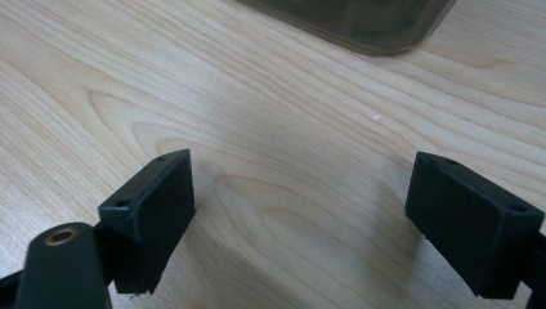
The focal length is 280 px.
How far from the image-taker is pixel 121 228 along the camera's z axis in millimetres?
60

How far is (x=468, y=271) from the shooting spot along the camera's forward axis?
0.216 ft

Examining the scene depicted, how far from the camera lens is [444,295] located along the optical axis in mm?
88

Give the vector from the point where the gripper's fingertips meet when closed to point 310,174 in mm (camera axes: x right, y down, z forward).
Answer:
(6, 1, -4)

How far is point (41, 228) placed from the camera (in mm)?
98

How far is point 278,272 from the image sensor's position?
0.301ft

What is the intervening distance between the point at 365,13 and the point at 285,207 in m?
0.094

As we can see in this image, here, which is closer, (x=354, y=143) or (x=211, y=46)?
(x=354, y=143)

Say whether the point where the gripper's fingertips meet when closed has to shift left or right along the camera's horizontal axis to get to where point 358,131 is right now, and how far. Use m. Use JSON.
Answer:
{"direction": "right", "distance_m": 0.027}

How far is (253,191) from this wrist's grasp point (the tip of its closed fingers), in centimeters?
1.9

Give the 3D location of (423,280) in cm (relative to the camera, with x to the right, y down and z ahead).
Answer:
(4.9, 4.1, 9.0)

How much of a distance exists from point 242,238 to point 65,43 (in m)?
0.139

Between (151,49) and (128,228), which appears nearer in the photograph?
(128,228)

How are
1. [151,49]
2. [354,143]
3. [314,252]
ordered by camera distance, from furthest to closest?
[151,49] → [354,143] → [314,252]

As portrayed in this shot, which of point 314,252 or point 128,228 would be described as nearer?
point 128,228

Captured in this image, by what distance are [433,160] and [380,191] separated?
0.029m

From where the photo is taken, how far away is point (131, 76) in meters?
0.132

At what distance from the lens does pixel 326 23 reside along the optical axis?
0.140 m

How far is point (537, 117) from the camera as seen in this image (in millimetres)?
121

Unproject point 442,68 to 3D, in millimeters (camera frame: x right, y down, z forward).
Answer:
(82, -41, 134)

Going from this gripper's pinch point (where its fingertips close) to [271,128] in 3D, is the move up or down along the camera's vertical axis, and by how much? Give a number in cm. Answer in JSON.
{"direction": "up", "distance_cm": 1.8}

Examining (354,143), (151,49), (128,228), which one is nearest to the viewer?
(128,228)

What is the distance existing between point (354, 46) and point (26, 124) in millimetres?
155

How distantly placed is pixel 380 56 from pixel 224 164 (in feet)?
0.308

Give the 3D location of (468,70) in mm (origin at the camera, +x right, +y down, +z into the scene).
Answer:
(94, -41, 134)

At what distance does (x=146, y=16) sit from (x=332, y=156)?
0.422 ft

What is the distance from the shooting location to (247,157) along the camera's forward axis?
0.112 metres
